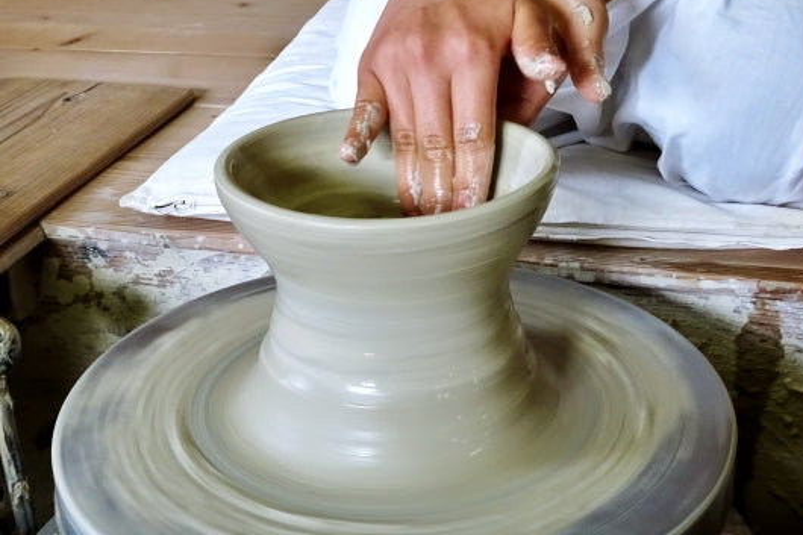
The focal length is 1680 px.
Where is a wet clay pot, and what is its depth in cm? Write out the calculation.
Position in the image: (385, 320)
Edge pixels: (334, 114), (428, 490)
Apparent size = sqrt((428 - 334)^2 + (490 - 114)^2) = 388 px
True size ≈ 23.6 cm
Depth = focal length * true size / apparent size = 1680 * 23.6 / 388 = 102.2 cm
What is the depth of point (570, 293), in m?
1.187
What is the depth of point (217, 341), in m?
1.139
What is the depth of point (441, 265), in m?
0.983
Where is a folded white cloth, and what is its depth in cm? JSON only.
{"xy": [594, 173], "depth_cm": 137.4}
